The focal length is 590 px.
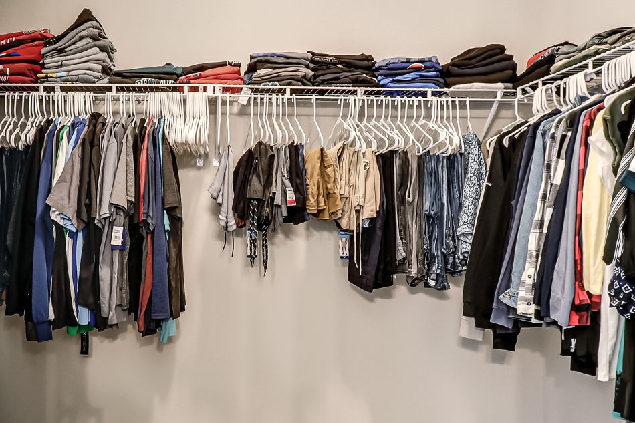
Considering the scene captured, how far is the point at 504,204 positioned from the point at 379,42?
111cm

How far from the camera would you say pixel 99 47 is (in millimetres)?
2510

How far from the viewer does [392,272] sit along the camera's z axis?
273 centimetres

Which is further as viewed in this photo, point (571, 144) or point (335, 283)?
point (335, 283)

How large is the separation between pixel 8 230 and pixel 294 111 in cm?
143

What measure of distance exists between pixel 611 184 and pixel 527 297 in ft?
1.54

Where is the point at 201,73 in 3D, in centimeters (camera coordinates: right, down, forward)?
(-54, -63, 263)

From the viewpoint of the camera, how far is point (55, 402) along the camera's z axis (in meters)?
2.64

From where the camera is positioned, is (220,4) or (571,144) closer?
(571,144)

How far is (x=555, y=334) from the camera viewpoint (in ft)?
9.93

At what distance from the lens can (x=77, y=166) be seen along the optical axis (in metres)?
2.26

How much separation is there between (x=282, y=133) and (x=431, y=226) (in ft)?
2.66

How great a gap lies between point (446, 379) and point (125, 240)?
1730 mm

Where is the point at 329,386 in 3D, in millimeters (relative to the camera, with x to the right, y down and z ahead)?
(36, 859, 2905)

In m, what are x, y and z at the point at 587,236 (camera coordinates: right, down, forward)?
(0.81, 0.08, 1.98)

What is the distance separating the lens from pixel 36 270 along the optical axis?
227 centimetres

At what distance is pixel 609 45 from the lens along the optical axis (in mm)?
2282

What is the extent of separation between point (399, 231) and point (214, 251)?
34.1 inches

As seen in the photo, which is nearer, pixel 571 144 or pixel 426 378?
pixel 571 144

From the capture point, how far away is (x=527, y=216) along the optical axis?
2256 millimetres

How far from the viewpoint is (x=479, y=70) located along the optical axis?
2859mm
